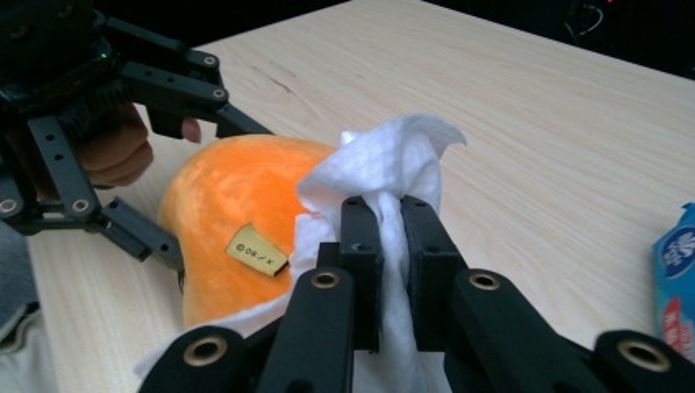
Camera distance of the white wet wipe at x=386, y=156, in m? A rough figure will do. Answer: 0.11 metres
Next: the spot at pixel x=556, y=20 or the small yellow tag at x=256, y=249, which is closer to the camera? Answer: the small yellow tag at x=256, y=249
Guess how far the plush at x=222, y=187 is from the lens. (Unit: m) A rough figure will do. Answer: 0.13 metres
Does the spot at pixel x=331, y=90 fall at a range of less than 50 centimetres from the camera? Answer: yes
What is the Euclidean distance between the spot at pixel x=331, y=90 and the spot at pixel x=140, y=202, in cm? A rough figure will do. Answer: 22 centimetres
